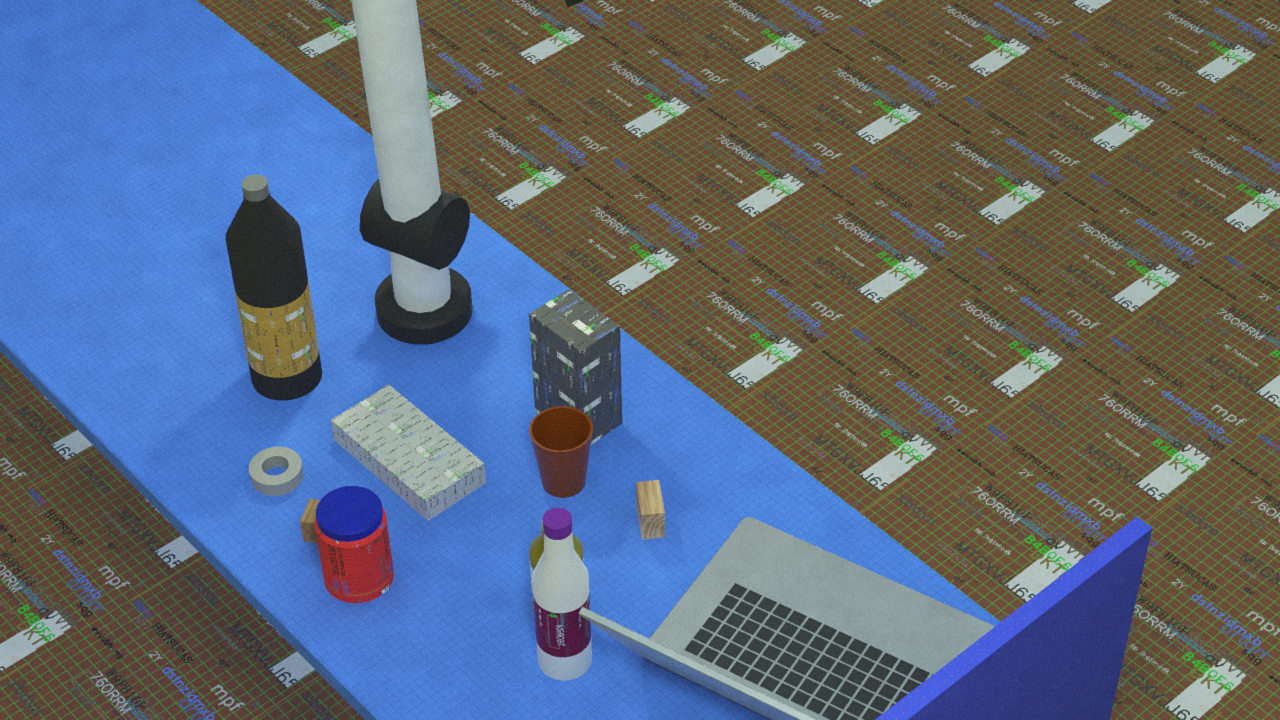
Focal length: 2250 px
Estimate how far from the lens the cup at (x=562, y=449) is. Answer in meters. -> It's 2.67 m away.
Estimate depth: point (x=400, y=150). Answer in meters. -> It's about 2.65 m away.
Need depth of the bottle at (x=561, y=602) from the camera. Answer in meters. -> It's about 2.37 m away.
Estimate the camera's range to point (x=78, y=34). Answer in meters. -> Looks like 3.33 m.
